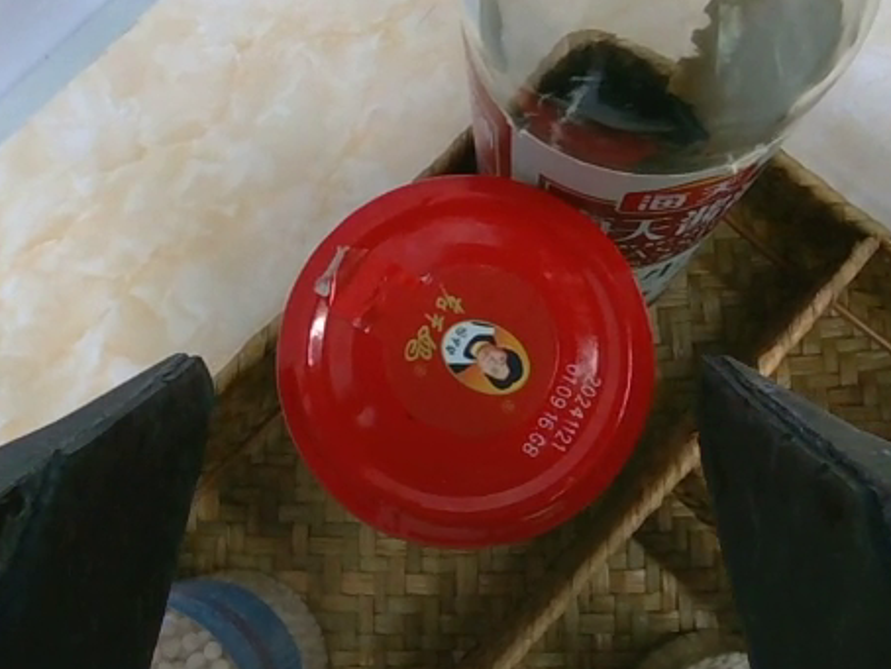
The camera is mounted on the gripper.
1. Width across the red lid seen at (466,340), please. In m, please. Digits only.
0.065
2. What's the length of the vector from the tray seen at (511,652) to the red lid seen at (466,340)? In m, please. Digits only.
0.099
3. Of the tray seen at (511,652) and the red lid seen at (466,340), which sits deeper in the scene?
tray
